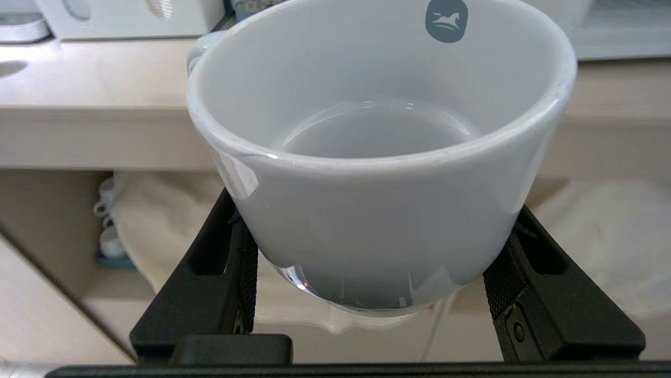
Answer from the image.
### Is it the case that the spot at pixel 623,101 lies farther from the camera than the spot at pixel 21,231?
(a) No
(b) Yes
(a) No

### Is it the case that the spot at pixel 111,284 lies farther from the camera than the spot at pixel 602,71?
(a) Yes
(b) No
(a) Yes

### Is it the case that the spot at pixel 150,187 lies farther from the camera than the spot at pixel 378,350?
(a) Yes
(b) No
(b) No

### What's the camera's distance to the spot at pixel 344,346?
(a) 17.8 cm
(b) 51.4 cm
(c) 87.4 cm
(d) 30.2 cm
(c) 87.4 cm

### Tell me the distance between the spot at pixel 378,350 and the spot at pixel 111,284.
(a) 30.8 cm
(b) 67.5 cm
(b) 67.5 cm

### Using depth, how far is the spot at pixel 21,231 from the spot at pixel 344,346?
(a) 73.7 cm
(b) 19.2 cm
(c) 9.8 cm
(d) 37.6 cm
(a) 73.7 cm

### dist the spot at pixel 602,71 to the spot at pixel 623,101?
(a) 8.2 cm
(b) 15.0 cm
(a) 8.2 cm

